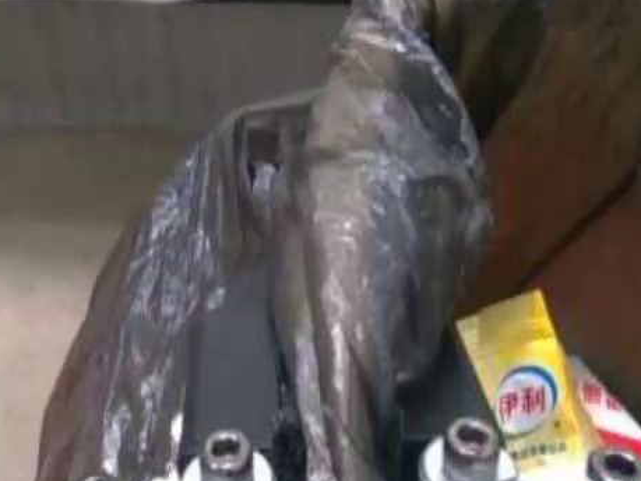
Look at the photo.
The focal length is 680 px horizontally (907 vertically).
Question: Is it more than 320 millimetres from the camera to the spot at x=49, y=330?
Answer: yes

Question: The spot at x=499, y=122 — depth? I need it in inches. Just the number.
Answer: 8.2

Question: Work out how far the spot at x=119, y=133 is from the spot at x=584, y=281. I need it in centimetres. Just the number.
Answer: 65.7

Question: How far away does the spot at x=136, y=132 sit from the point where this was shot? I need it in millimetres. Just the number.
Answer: 808

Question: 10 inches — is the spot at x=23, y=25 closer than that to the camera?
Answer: no

